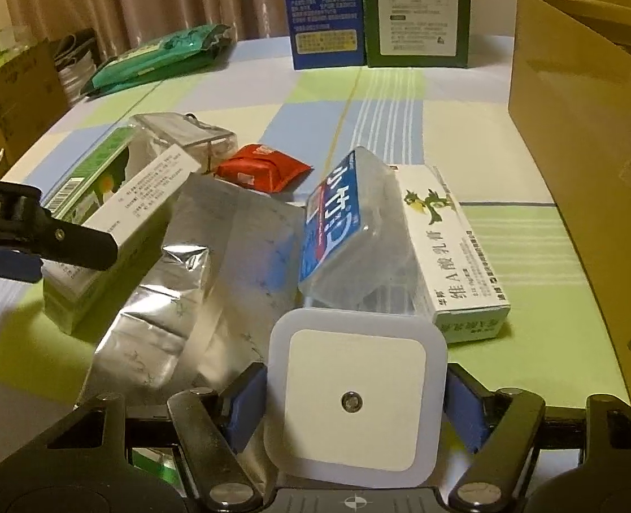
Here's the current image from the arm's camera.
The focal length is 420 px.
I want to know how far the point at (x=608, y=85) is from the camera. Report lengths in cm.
That's 16.7 cm.
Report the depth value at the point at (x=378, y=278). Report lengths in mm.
I'd estimate 204 mm.
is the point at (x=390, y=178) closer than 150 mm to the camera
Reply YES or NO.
NO
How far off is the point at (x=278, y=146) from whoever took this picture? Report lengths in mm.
It's 366 mm away.
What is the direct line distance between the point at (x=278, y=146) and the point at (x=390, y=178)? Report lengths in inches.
~6.3 in
